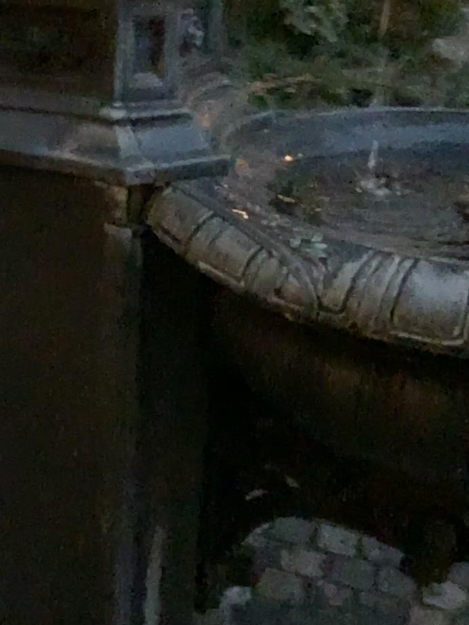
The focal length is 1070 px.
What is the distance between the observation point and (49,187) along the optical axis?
101 cm

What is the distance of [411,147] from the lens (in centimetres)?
124

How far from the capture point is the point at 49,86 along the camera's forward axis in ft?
3.29

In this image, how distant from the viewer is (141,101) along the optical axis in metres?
1.00

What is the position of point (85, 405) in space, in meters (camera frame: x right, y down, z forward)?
(-0.15, 0.10, 1.08)

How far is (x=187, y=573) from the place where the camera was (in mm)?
1231

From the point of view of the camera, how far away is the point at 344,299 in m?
0.80

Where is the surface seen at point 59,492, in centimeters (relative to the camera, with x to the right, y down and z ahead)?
(-19, 19, 113)

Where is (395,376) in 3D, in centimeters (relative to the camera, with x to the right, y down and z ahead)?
(13, 5, 89)

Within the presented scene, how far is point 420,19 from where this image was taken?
2.81 meters

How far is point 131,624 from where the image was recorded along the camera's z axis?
1.16 meters

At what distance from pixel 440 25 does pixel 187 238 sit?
6.94 ft

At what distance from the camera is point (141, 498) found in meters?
1.11
